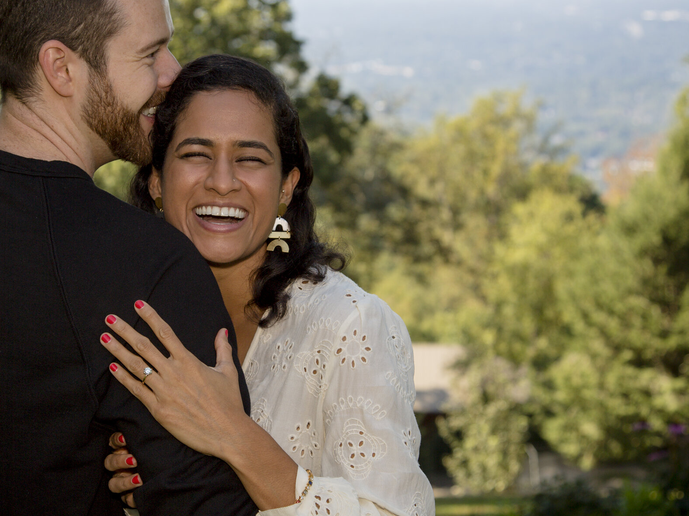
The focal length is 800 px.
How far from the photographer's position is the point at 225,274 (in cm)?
251

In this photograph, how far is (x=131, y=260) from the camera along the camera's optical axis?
1.47 meters

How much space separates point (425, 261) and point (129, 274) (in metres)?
26.6

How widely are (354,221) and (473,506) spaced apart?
12220mm

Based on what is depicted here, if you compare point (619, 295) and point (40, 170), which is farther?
point (619, 295)

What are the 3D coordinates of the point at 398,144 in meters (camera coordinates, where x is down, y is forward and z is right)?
(-5.00, 35.55, 2.34)

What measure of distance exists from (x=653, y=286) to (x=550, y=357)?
9417mm

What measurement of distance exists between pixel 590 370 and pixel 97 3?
73.2ft

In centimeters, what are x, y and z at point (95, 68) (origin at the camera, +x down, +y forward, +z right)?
(-40, 167, -53)

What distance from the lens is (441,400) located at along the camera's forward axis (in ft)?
101

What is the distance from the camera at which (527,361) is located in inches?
1109

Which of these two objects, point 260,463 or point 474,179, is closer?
point 260,463

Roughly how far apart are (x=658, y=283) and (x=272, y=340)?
19568 mm

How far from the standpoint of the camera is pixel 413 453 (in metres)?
1.92

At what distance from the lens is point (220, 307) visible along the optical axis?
161 cm

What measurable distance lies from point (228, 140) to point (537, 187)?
3894cm

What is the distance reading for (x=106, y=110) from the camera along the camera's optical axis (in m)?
1.71

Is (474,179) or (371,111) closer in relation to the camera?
(371,111)

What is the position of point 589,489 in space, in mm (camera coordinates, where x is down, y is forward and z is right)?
(2282, 8091, 2398)

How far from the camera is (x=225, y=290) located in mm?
2503

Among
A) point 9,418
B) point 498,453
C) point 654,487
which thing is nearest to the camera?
point 9,418

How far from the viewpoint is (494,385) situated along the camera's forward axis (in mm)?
20043

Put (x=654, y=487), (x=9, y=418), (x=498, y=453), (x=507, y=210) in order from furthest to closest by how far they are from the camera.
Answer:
(x=507, y=210) > (x=498, y=453) > (x=654, y=487) > (x=9, y=418)
